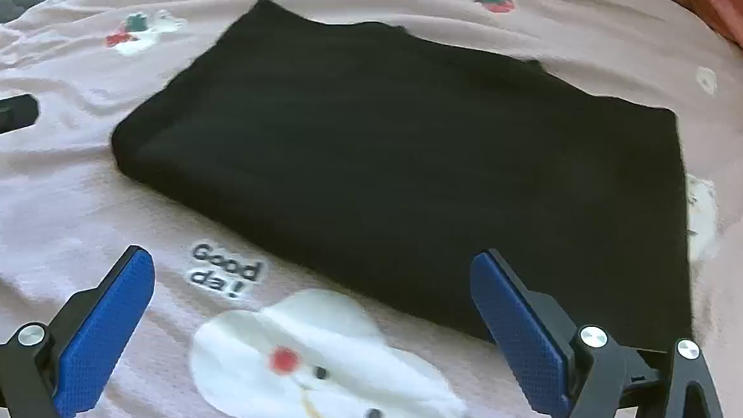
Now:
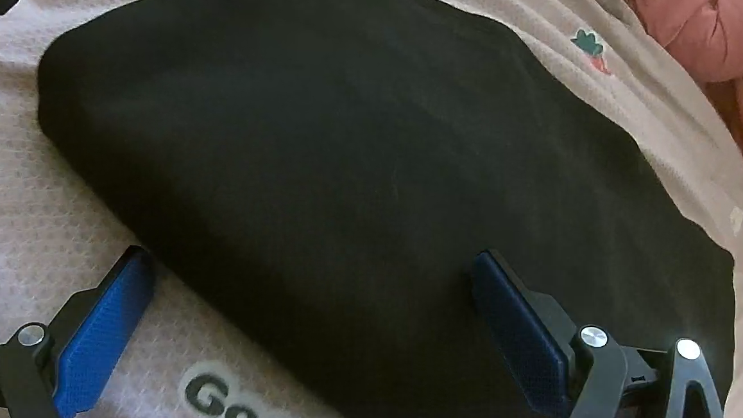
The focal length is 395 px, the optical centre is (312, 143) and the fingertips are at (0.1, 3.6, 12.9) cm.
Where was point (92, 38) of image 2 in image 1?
[131, 124]
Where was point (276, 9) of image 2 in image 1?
[221, 78]
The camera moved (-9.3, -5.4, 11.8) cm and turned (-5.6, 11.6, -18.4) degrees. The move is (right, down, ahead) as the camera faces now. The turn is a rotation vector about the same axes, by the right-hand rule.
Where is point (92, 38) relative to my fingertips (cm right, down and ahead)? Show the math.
Match in image 1: (131, 124)
Lens distortion: large, but it mostly cancels out here
With the camera's turn undone = (131, 124) rotated by (5.6, -11.6, 18.4) degrees = (45, 2)
Disparity in x = 45 - 92 = -47 px
Pixels from centre = 45 - 312 = -267 px
Depth = (focal length × move right - pixels from centre × move ahead) / disparity = (395 × (-9.3) - (-267) × 11.8) / (-47) = (-3673.5 - (-3150.6)) / (-47) = -522.9 / (-47) = 11.1 cm
Right of the camera ≈ -7.2 cm
Down from the camera ≈ -3.4 cm
Offset = (right, down, depth) - fingertips = (-7.2, -3.4, 11.1) - (0.1, 3.6, 12.9) = (-7.3, -7.0, -1.8) cm
Between the fingers? no
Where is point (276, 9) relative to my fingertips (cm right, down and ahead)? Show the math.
Match in image 1: (221, 78)
Lens distortion: small
With the camera's turn undone = (221, 78) rotated by (5.6, -11.6, 18.4) degrees = (164, -9)
Disparity in x = 164 - 276 = -112 px
Pixels from centre = 164 - 312 = -148 px
Depth = (focal length × move right - pixels from centre × move ahead) / disparity = (395 × (-9.3) - (-148) × 11.8) / (-112) = (-3673.5 - (-1746.4)) / (-112) = -1927.1 / (-112) = 17.2 cm
Right of the camera ≈ -1.6 cm
Down from the camera ≈ -6.1 cm
Offset = (right, down, depth) - fingertips = (-1.6, -6.1, 17.2) - (0.1, 3.6, 12.9) = (-1.7, -9.7, 4.3) cm
Between the fingers? no
